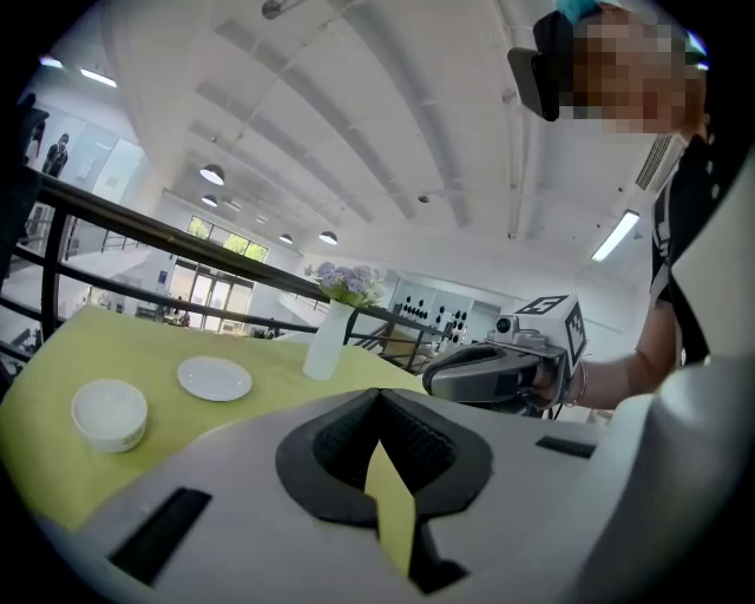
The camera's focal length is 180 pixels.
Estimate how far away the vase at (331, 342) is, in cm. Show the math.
Physical size ≈ 8.6 cm
Edges: (314, 336), (342, 346)
Size in the image = √((342 - 314)² + (346 - 336)²) = 30 px
Depth = focal length · physical size / size in the image = 180 · 8.6 / 30 = 51.6 cm
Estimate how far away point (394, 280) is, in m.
6.22
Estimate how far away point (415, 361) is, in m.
2.74
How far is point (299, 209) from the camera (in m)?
5.20
